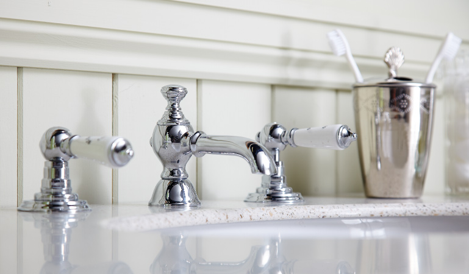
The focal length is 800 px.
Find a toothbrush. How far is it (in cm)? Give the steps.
Position in the image: (343, 49)
Edge pixels: (331, 31), (362, 82)
Span in pixels = sqrt((362 - 331)^2 + (82 - 31)^2) = 60 px
True span: about 6.2 cm
Depth = focal length * true span / span in pixels = 800 * 6.2 / 60 = 82.7 cm
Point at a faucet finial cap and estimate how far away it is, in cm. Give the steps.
Position in the image: (173, 105)
Edge pixels: (173, 123), (174, 84)
Span in pixels = sqrt((174 - 173)^2 + (123 - 84)^2) = 39 px
True span: about 3.4 cm
Depth = focal length * true span / span in pixels = 800 * 3.4 / 39 = 69.7 cm
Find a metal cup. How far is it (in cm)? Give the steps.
Position in the image: (394, 134)
Edge pixels: (394, 48), (394, 196)
Span in pixels = 196 - 48 = 148 px
True span: about 14.8 cm
Depth = focal length * true span / span in pixels = 800 * 14.8 / 148 = 80.0 cm
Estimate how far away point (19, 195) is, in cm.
70.6
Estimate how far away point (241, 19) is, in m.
0.80
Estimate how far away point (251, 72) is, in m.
0.81
